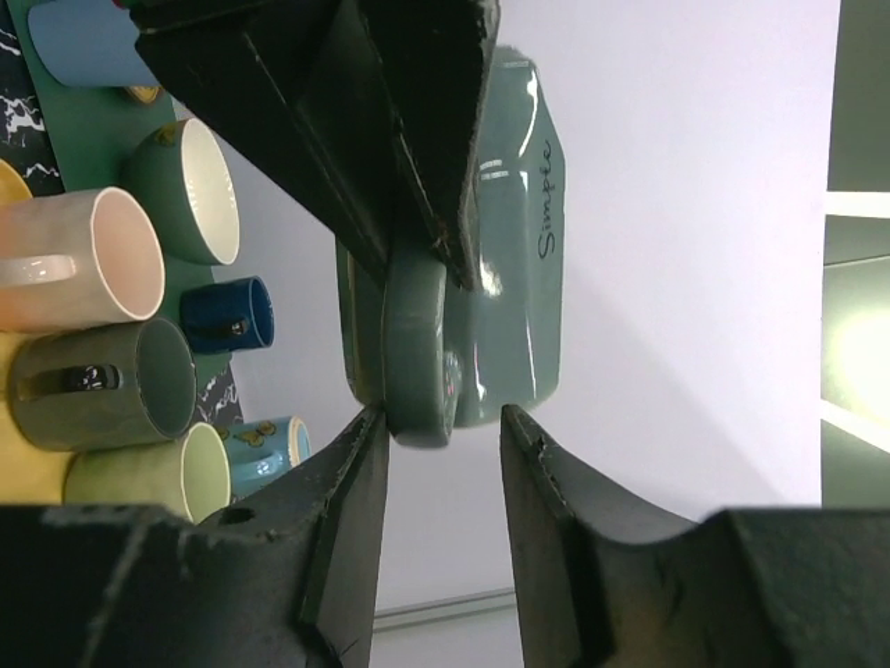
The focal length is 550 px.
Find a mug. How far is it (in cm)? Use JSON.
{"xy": [113, 386], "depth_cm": 33.4}
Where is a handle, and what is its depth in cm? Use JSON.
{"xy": [35, 270], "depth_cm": 28.4}
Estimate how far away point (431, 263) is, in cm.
13.5
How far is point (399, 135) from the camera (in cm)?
10.1
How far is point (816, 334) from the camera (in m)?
0.87
